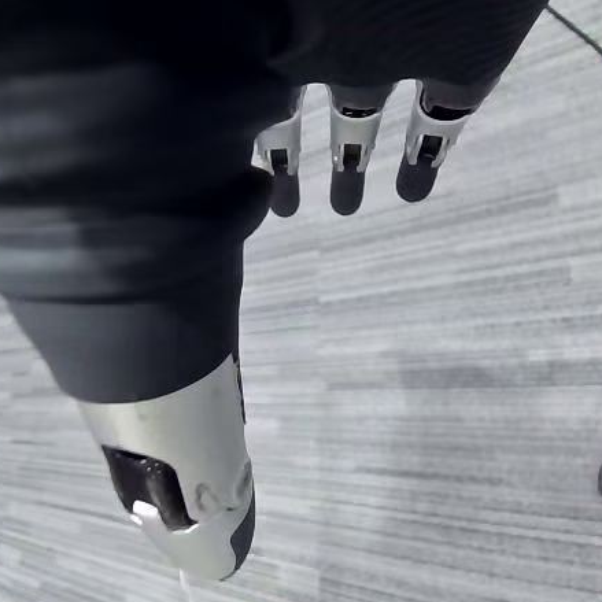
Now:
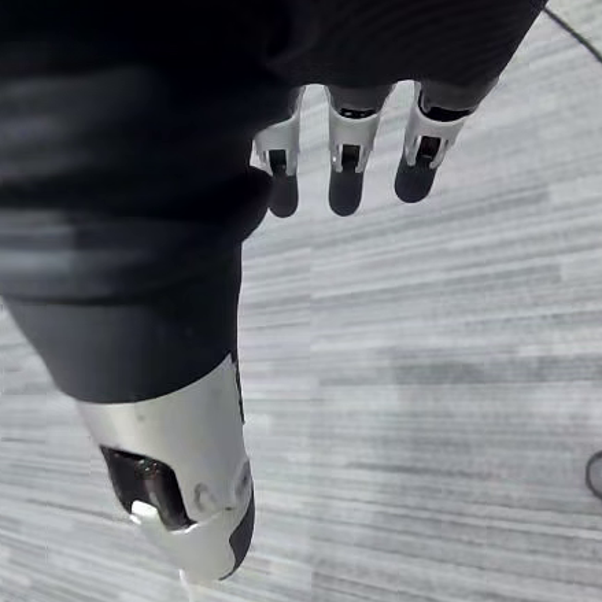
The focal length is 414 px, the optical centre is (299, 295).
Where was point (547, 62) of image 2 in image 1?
[555, 63]
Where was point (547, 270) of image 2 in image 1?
[558, 273]
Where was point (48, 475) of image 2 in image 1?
[57, 478]
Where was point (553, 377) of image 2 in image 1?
[564, 382]
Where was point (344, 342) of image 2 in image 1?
[352, 345]
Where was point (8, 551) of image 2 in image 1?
[18, 553]
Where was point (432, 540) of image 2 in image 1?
[442, 546]
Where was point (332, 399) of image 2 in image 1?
[340, 403]
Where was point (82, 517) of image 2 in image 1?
[91, 520]
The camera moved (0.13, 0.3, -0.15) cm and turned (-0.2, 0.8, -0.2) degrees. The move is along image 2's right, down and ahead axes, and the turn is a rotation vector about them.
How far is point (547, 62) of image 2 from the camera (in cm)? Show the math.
Match in image 1: (555, 63)
Lens distortion: small
Corrected for the turn = (555, 63) rotated by (0.2, -0.8, 0.2) degrees = (548, 64)
Parallax in y = 64 - 62 = 2 px, too small to triangulate
Depth by eye ≈ 61.4 cm
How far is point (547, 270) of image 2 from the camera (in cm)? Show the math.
Match in image 1: (558, 273)
Lens distortion: small
Corrected for the turn = (558, 273) rotated by (0.2, -0.8, 0.2) degrees = (550, 273)
Parallax in x = 550 - 547 = 3 px, too small to triangulate
Depth by eye ≈ 55.0 cm
